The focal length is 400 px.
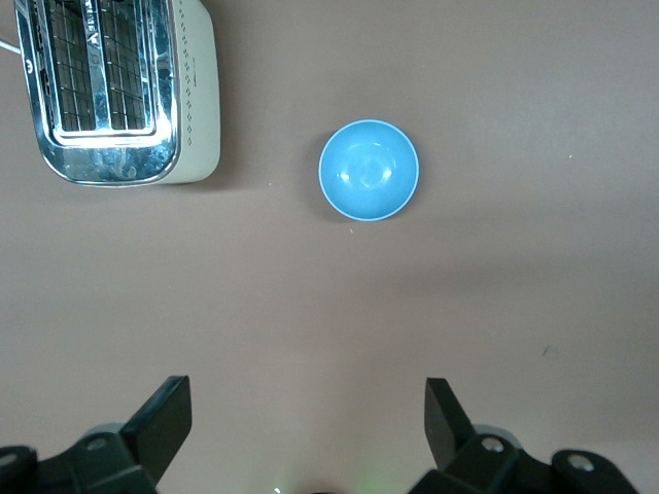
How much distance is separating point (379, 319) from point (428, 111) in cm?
32.1

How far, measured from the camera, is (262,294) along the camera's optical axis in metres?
0.62

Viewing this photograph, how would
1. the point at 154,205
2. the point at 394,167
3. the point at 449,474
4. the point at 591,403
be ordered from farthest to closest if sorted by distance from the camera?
the point at 591,403 > the point at 154,205 > the point at 394,167 > the point at 449,474

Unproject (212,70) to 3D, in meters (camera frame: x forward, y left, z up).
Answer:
(0.519, 0.157, 0.237)

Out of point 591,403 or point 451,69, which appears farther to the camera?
point 591,403

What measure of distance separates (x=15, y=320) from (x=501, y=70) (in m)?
0.83

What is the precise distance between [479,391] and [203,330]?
0.46 meters

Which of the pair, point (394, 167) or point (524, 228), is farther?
point (524, 228)

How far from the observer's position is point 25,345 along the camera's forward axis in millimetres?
642

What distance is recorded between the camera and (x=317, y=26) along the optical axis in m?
0.55

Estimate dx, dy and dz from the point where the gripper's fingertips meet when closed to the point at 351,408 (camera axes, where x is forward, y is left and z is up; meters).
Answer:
(0.495, -0.042, -0.197)

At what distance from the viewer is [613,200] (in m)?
0.59

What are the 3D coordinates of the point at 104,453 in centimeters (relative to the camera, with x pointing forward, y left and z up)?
(10.3, 6.0, -5.3)

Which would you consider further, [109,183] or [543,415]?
[543,415]

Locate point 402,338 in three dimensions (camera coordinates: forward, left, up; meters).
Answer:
(0.636, -0.110, -0.138)

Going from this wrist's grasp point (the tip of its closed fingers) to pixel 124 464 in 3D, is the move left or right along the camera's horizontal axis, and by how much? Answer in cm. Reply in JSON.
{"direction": "left", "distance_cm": 4.2}

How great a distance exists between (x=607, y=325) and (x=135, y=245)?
0.75 m

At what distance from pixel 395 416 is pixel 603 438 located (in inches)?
13.98

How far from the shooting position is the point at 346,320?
631mm

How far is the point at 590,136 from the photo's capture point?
57.3 centimetres

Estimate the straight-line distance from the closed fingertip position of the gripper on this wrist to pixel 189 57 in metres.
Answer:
0.42

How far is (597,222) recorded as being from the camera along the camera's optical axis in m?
0.60

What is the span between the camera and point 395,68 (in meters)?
0.56

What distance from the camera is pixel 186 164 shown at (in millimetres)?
457

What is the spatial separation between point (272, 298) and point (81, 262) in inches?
11.87

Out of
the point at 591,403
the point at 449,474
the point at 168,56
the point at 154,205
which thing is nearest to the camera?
the point at 449,474

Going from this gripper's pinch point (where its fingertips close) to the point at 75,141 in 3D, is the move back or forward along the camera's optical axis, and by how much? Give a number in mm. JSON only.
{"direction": "forward", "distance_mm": 254}
